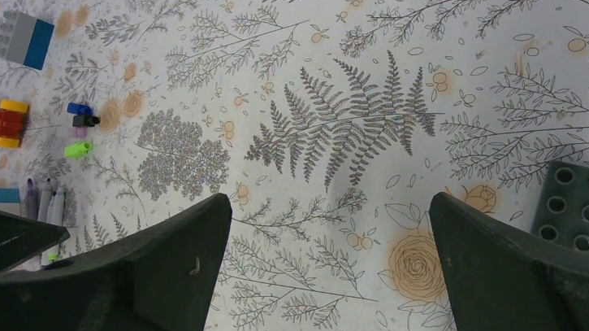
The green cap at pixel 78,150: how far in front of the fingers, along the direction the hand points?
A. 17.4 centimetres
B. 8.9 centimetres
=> A
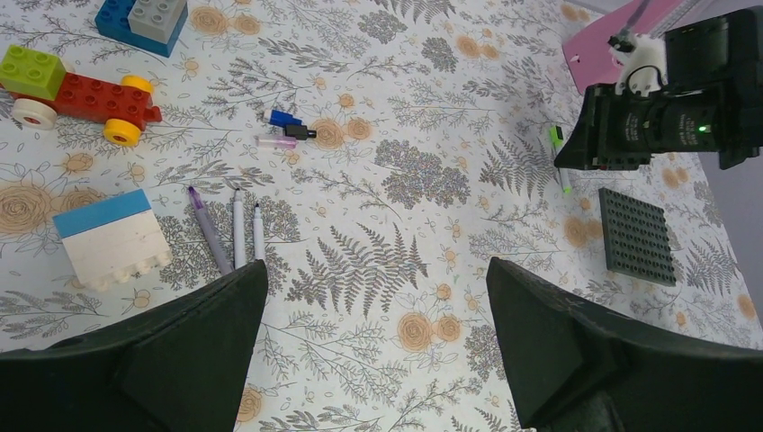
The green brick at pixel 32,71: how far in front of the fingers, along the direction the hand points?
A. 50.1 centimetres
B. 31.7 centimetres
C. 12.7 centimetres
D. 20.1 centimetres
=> D
